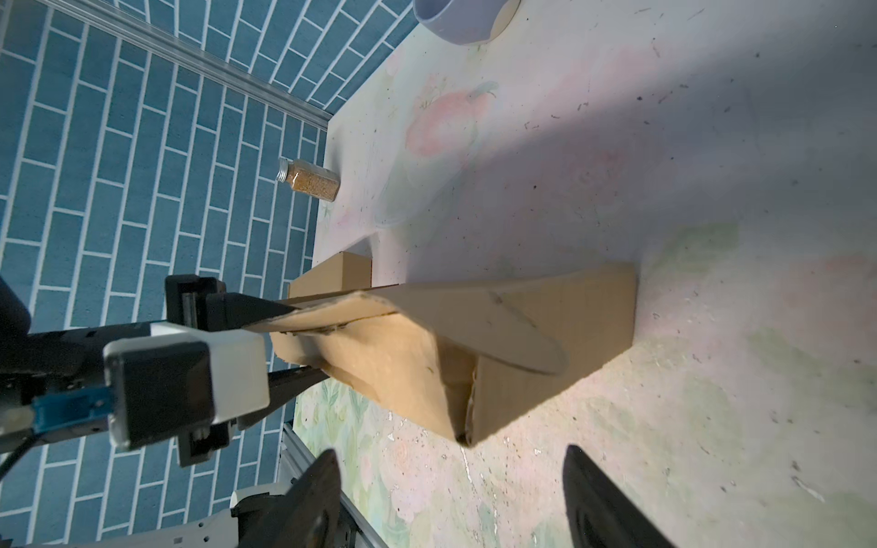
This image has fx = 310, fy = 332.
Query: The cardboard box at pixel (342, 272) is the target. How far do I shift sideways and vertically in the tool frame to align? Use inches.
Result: Left by 6.1 inches and down by 4.3 inches.
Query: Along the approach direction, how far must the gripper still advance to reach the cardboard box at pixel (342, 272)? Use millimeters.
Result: Approx. 375 millimeters.
